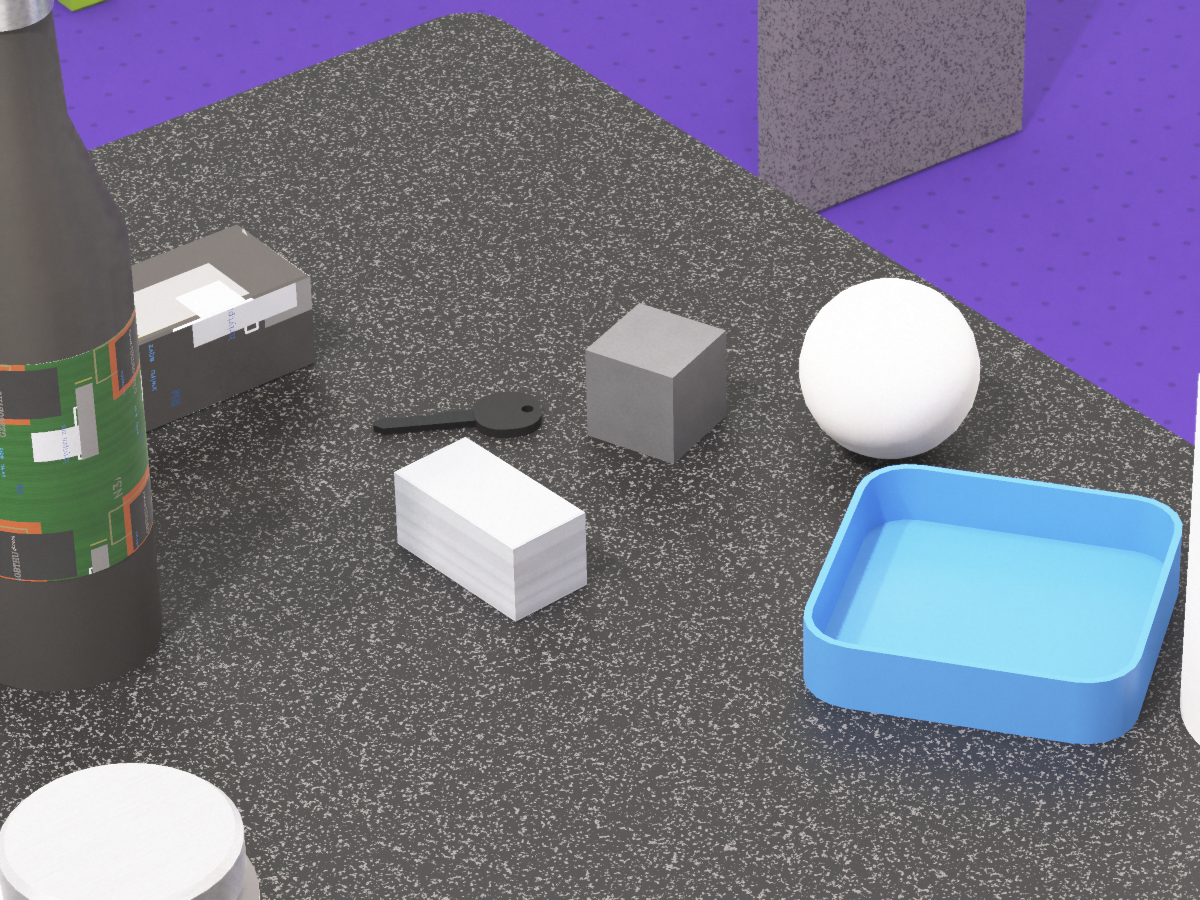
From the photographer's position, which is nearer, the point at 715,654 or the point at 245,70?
the point at 715,654

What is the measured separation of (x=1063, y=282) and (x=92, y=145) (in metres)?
0.600

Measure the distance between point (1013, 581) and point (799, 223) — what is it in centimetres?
22.5

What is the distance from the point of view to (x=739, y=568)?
1.468 m

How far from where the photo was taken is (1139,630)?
143.1cm

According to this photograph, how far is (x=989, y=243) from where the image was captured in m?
2.790

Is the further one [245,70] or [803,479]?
[245,70]

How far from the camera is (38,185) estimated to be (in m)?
1.340

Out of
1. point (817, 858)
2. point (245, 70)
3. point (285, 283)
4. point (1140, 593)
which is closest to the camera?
point (817, 858)

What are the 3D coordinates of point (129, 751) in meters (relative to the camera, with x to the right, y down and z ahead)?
(-0.137, 0.088, 1.397)

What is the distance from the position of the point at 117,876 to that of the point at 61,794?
0.120 ft

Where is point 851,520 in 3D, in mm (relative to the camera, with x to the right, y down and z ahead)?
(76, 21, 1450)

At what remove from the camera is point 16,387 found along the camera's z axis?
1.362m

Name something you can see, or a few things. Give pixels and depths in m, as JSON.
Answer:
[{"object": "cube", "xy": [656, 383], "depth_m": 1.503}, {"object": "key", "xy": [484, 417], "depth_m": 1.535}]

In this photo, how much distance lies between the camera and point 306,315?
5.108ft

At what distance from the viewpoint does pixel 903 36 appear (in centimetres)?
279.4

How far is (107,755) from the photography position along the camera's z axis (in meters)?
1.395

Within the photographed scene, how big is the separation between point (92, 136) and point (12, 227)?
158.6 cm
